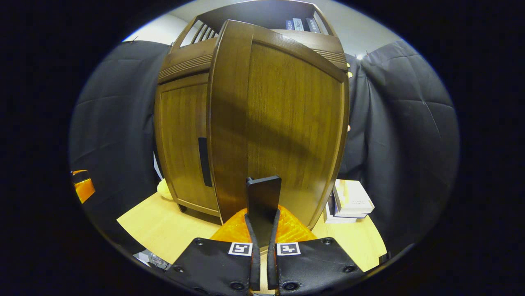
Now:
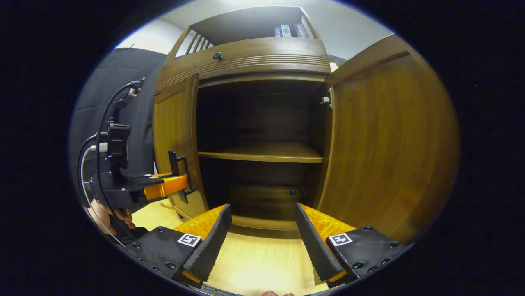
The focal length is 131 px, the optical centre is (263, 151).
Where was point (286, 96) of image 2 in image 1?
hidden
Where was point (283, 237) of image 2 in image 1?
hidden
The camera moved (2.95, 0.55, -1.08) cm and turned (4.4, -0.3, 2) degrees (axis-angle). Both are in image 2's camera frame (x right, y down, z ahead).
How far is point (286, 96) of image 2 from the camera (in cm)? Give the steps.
Same point in image 1: hidden, so can't triangulate
Depth ≈ 54.3 cm
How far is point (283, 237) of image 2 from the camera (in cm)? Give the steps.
Same point in image 1: hidden, so can't triangulate
Depth ≈ 41.2 cm
